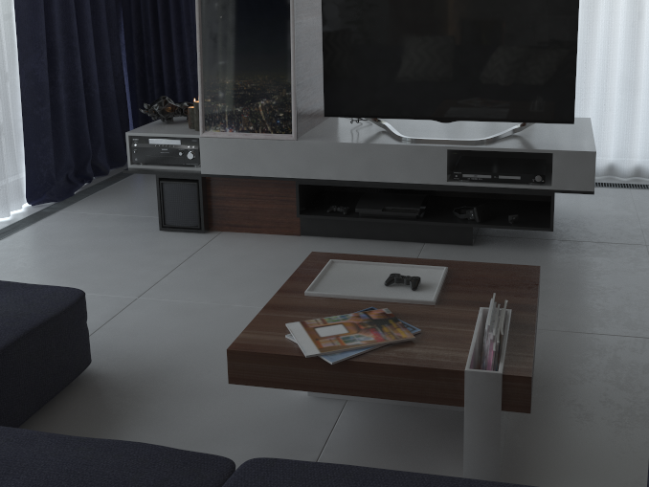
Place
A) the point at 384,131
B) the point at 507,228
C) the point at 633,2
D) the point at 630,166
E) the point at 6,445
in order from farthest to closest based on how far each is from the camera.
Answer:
the point at 630,166
the point at 633,2
the point at 384,131
the point at 507,228
the point at 6,445

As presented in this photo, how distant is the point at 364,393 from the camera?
224 centimetres

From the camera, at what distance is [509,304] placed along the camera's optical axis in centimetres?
253

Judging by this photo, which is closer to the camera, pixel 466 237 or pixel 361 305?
pixel 361 305

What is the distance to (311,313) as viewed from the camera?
8.26 feet

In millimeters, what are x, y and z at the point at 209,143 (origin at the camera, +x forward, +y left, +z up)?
(4222, 572, 497)

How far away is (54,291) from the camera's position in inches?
114

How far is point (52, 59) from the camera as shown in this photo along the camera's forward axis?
16.4 ft

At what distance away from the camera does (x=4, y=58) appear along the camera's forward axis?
4595 millimetres

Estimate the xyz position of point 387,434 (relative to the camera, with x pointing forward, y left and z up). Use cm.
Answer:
(253, -19, -55)

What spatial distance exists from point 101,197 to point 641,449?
3605mm

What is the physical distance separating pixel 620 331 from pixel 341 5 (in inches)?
79.3

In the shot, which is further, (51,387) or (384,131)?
(384,131)

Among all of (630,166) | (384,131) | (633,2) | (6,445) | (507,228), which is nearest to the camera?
(6,445)

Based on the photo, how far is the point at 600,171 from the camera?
5.22 m

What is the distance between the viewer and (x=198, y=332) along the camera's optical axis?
3.25 metres

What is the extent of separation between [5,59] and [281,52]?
5.34 feet

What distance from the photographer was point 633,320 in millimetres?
3206

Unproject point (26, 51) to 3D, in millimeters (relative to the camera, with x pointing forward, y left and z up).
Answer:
(4759, 1666, 1079)

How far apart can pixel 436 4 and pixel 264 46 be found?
85cm

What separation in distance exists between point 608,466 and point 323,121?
8.81 feet

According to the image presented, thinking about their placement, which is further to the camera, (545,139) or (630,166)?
(630,166)

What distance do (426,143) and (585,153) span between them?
74 centimetres
